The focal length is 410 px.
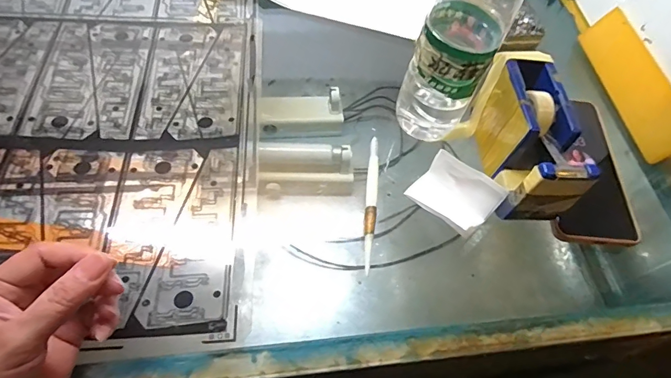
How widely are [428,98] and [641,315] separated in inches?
10.10

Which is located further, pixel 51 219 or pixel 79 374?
pixel 51 219

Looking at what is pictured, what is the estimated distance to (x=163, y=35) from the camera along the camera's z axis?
451mm

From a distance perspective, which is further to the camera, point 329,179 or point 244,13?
point 329,179

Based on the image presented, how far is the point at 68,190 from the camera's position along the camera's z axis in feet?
1.14

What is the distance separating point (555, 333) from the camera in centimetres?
32.6

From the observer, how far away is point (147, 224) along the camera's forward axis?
0.34 m

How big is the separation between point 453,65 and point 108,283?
282mm

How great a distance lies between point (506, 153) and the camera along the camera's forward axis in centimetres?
35.2

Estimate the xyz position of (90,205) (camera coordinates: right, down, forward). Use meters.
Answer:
(-0.202, 0.013, 0.341)

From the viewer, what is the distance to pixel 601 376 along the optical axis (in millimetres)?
981

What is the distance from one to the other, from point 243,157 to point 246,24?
184 millimetres

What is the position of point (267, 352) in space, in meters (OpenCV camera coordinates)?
(-0.049, 0.118, 0.301)

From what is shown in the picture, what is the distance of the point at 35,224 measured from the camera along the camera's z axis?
32.7cm

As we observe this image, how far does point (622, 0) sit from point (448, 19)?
276 millimetres

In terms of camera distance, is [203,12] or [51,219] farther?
[203,12]

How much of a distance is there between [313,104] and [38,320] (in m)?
0.44

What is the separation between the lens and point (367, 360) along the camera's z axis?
0.30m

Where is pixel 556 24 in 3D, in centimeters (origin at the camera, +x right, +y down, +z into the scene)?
(30.8, -22.8, 57.6)

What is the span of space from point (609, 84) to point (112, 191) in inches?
20.88

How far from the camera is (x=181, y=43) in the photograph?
44.8 centimetres

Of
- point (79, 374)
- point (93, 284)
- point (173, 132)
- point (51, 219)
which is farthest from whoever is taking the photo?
point (173, 132)

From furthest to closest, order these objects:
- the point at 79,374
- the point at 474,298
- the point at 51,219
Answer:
the point at 474,298 → the point at 51,219 → the point at 79,374
